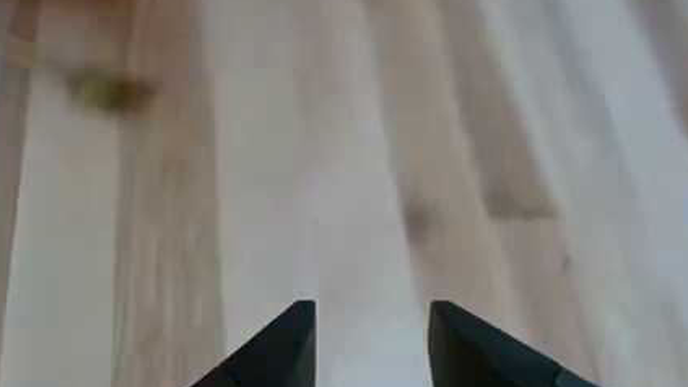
Measure the spot at (508, 64) to the spot at (332, 200), straight line. (Unit: cm)
14.0
Measure the spot at (74, 269) to the spot at (638, 75), straight line. (Unit: cm)
32.8
Measure the spot at (667, 17) to the spot at (436, 165), straight line. (Unit: cm)
20.4
Answer this for the image: the spot at (508, 64) closer to the camera than the spot at (269, 215)? Yes or no?
No
Depth to the spot at (638, 75), please. (Unit: cm)
32.5
